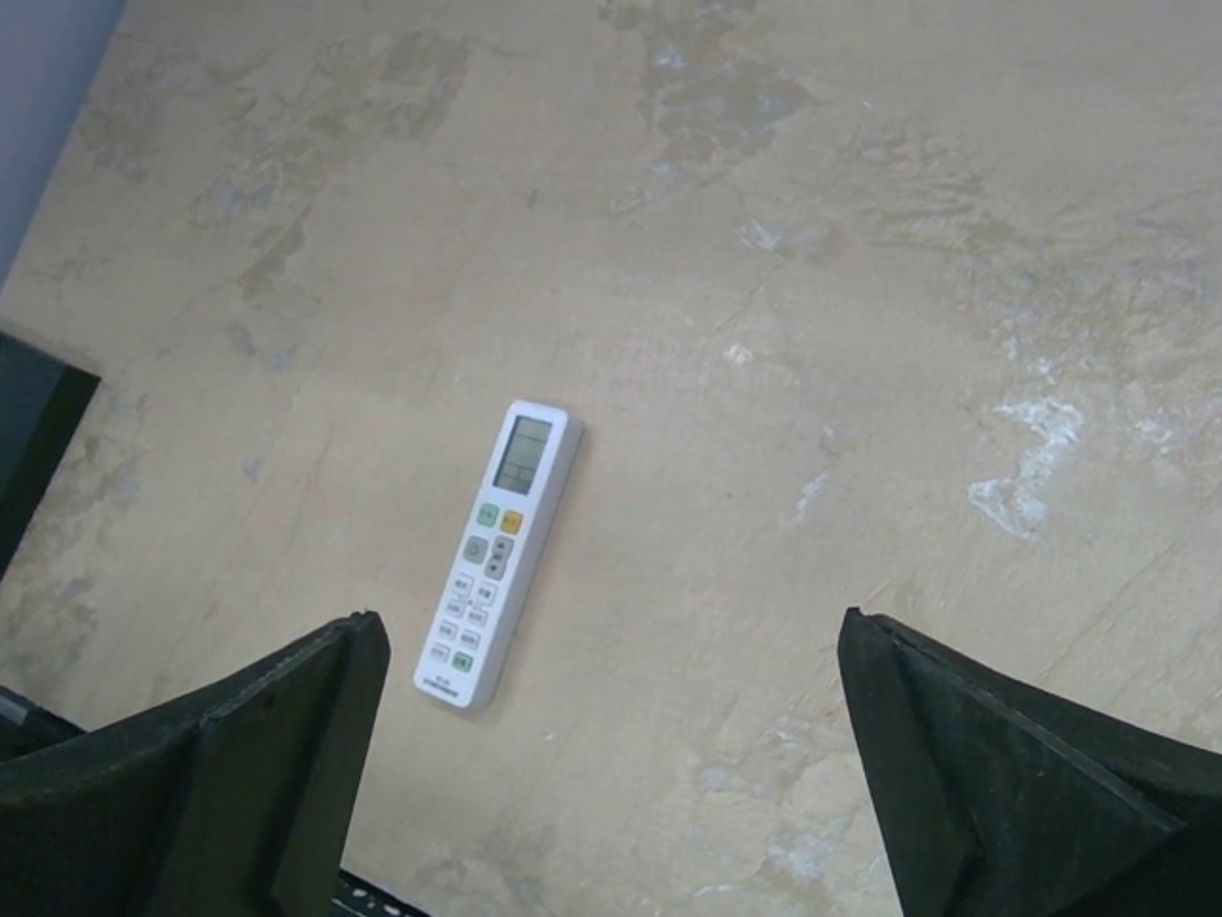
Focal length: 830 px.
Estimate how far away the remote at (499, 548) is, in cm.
39.5
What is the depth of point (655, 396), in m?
0.410
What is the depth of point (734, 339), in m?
0.402
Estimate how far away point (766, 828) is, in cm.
34.0
